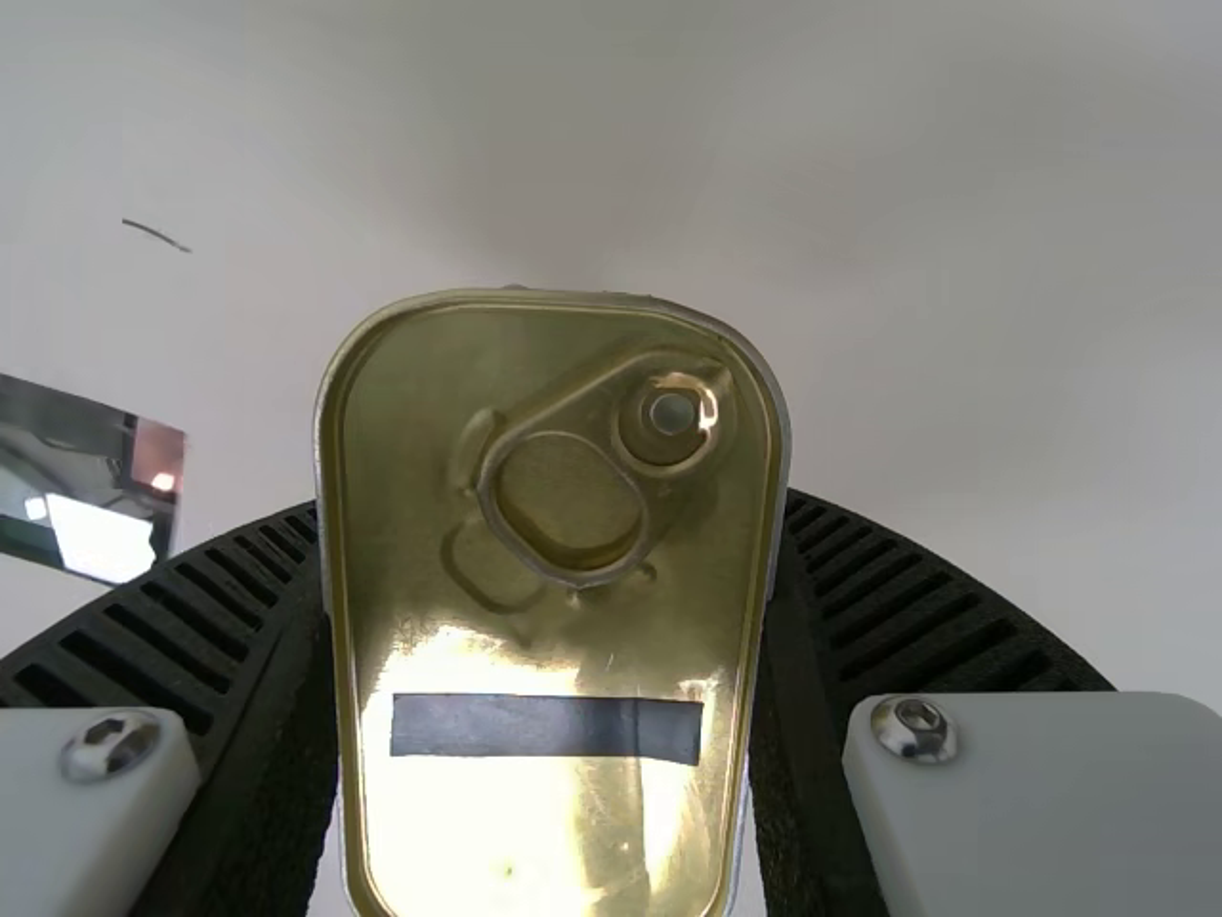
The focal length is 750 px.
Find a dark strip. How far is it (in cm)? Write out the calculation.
Position in the image: (545, 726)
Edge pixels: (392, 722), (699, 732)
Size in the image = sqrt((699 - 392)**2 + (732 - 722)**2) = 307 px
Physical size ~ 3.8 cm
Depth = focal length * physical size / size in the image = 750 * 3.8 / 307 = 9.3 cm
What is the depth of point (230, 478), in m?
0.23
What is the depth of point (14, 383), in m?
0.23
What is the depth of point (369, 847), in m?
0.10
